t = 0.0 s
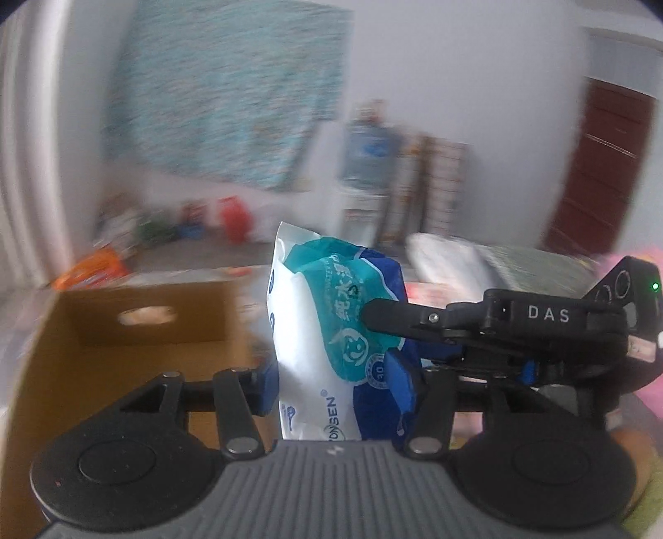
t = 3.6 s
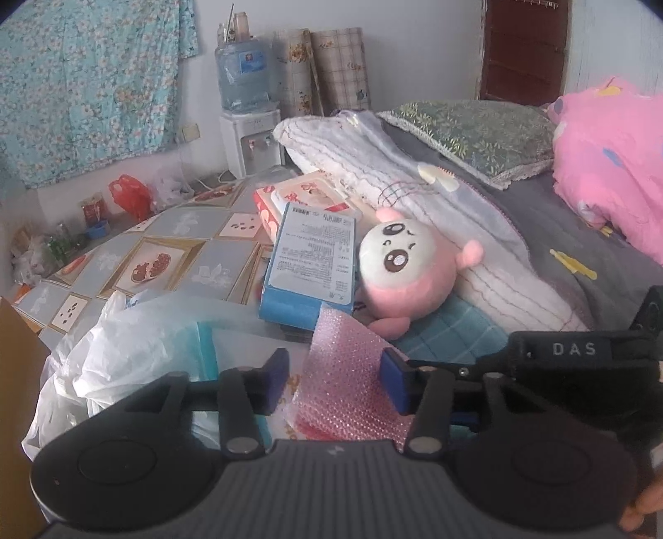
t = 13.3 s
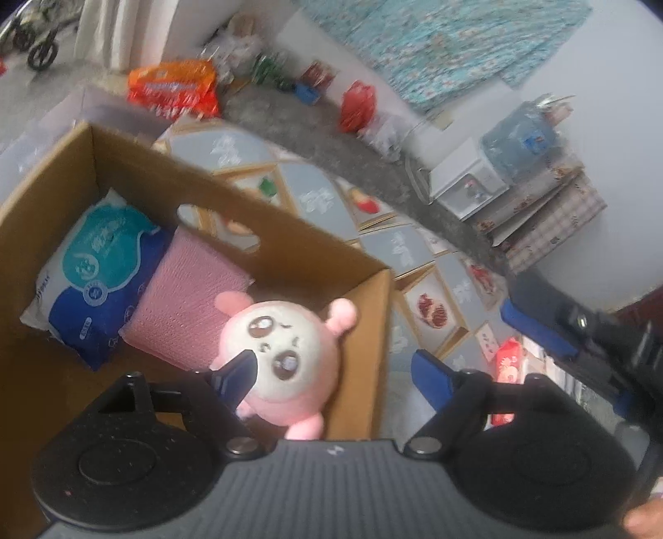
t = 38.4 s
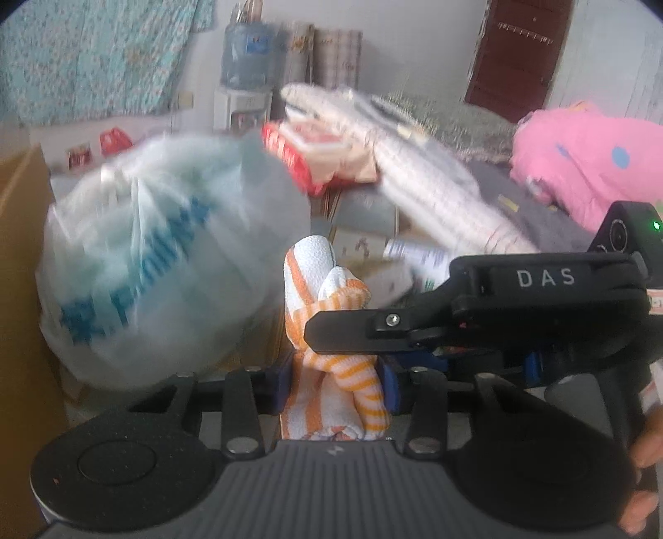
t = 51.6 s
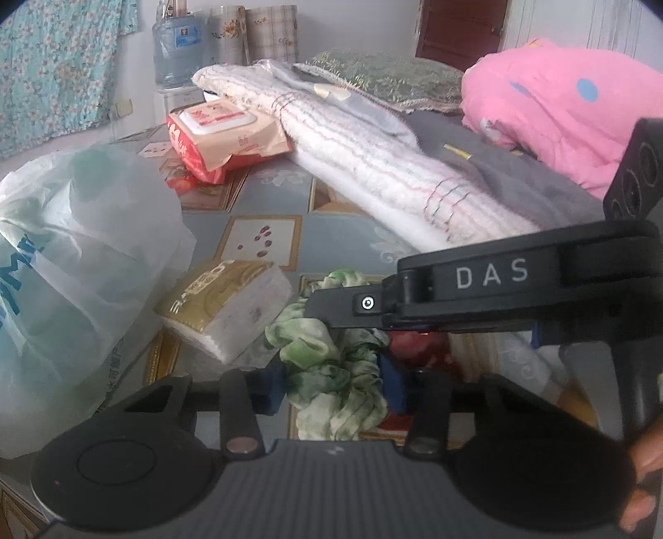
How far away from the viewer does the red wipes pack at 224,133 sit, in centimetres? 29.2 cm
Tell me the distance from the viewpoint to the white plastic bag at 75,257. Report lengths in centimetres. 12.3 cm
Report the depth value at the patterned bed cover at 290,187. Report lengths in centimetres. 30.4 cm
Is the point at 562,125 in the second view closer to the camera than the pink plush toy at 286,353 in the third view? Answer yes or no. No
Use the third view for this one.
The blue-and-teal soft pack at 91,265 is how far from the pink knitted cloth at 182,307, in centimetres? 8.6 cm
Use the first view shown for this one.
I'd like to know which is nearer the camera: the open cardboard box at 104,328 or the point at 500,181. The open cardboard box at 104,328
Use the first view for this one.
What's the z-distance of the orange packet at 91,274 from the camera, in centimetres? 114.0 cm
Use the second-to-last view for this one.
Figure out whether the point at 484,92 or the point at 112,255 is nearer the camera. The point at 112,255
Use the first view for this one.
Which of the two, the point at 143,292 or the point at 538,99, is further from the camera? The point at 538,99
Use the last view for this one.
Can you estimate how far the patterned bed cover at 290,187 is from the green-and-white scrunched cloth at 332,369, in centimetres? 22.7 cm
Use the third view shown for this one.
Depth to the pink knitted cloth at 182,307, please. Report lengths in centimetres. 23.4 cm
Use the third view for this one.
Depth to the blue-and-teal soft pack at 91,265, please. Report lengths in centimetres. 18.8 cm
